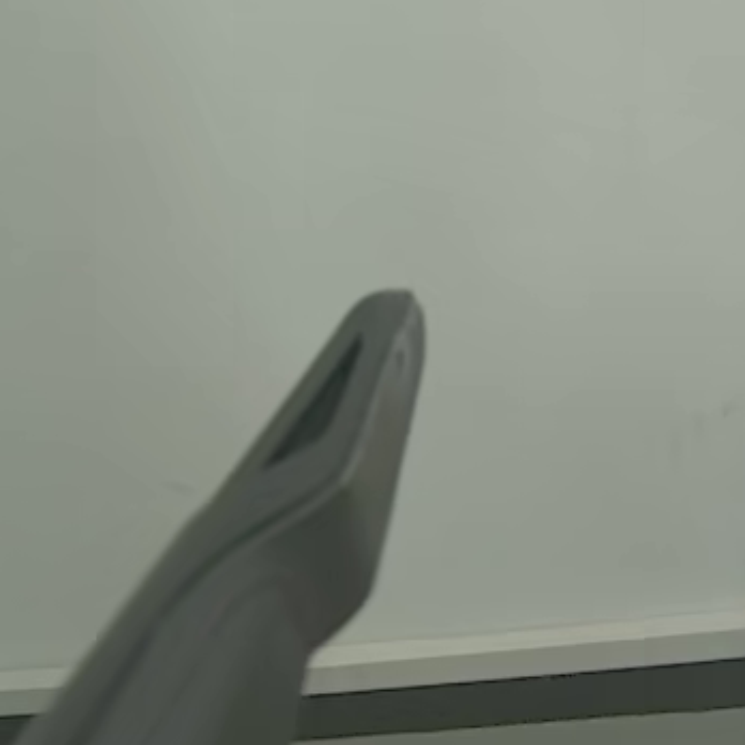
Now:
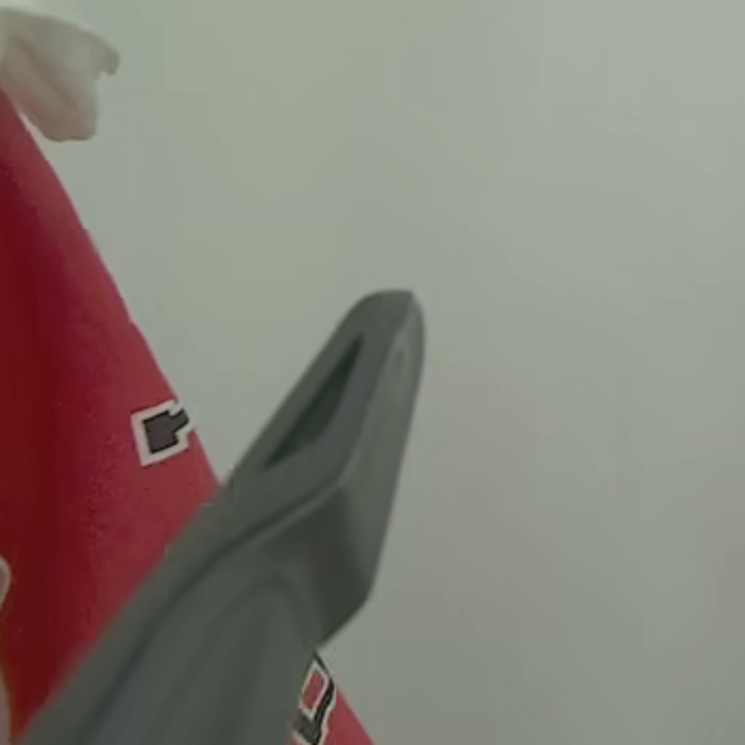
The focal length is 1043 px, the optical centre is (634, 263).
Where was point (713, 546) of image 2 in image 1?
[302, 304]
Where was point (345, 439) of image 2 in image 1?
on the gripper
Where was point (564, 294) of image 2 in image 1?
out of view
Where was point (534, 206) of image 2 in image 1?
out of view
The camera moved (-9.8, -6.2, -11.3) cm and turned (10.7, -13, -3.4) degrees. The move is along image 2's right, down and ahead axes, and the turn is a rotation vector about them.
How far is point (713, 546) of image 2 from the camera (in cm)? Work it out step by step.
Match in image 1: (302, 304)
Lens distortion: small
Corrected for the turn = (302, 304) rotated by (-10.7, 13, 3.4) degrees = (537, 485)
Parallax in x = 537 − 713 = -176 px
Pixels from centre = 537 − 634 = -97 px
Depth = (focal length × move right − pixels from centre × move ahead) ÷ parallax = (1043 × (-9.8) − (-97) × (-11.3)) ÷ (-176) = (-10221.4 − 1096.1) ÷ (-176) = -11317.5 ÷ (-176) = 64.3 cm
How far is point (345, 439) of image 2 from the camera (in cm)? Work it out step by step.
Match in image 1: it moves with the camera, so can't triangulate
Estimated depth ≈ 8.8 cm
